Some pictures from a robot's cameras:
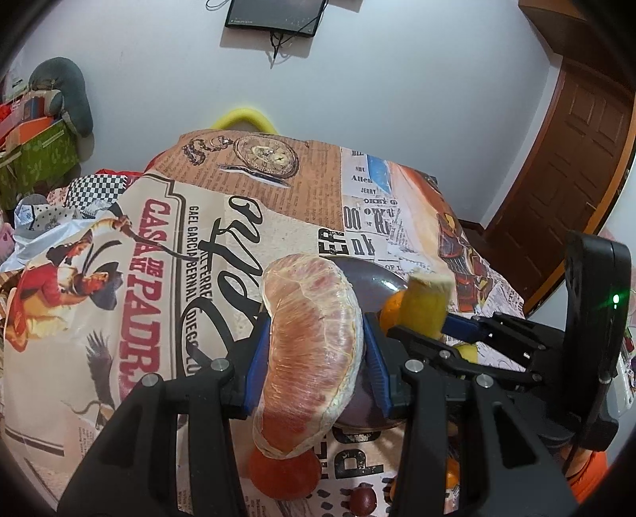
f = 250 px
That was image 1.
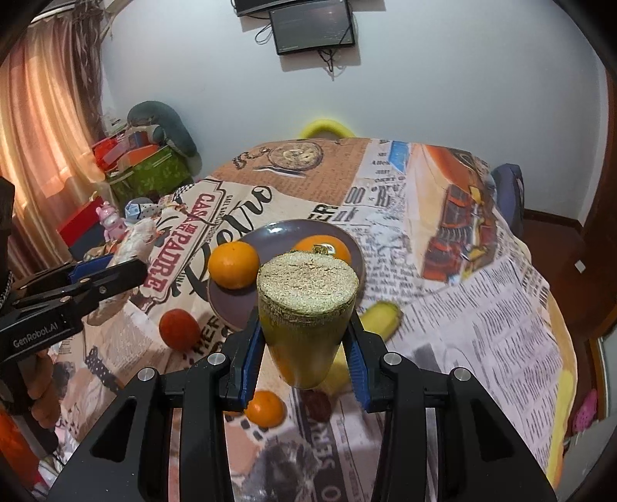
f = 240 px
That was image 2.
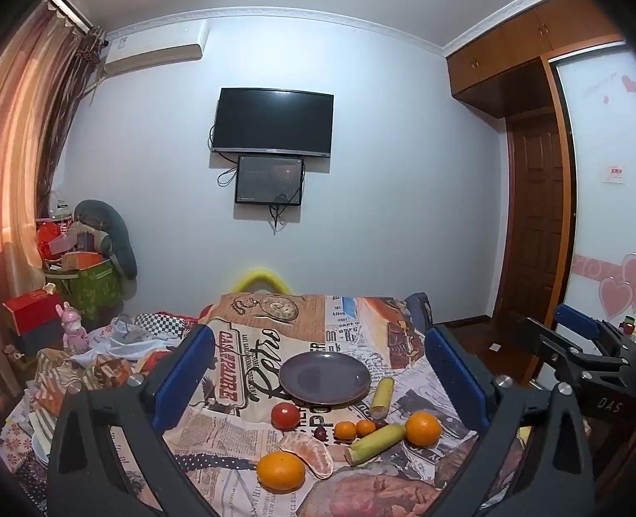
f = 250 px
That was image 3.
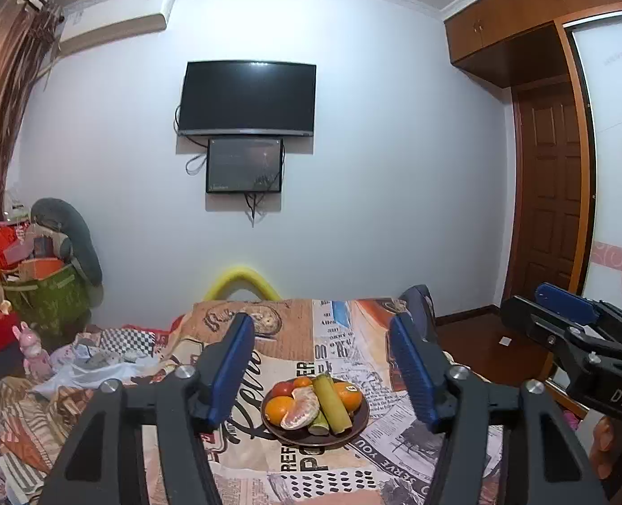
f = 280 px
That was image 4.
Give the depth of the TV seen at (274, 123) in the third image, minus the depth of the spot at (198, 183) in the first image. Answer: 103.5 centimetres
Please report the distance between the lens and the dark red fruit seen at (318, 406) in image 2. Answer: about 17.7 centimetres
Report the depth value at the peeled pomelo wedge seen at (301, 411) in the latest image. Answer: about 38.4 centimetres
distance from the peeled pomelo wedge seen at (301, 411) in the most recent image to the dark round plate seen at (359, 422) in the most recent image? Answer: about 10.7 centimetres
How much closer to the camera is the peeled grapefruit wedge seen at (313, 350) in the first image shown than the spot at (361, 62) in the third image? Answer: 133.5 centimetres
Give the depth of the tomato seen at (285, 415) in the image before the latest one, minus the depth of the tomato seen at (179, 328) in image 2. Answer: 13.1 centimetres
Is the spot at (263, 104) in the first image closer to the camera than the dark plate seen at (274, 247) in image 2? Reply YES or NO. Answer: NO
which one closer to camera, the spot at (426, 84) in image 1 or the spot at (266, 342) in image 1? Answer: the spot at (266, 342) in image 1
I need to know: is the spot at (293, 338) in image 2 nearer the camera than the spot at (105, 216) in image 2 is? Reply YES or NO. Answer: YES
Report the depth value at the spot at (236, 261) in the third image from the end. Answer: about 26.6 centimetres
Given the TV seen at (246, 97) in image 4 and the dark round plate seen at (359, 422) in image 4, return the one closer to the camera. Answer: the dark round plate
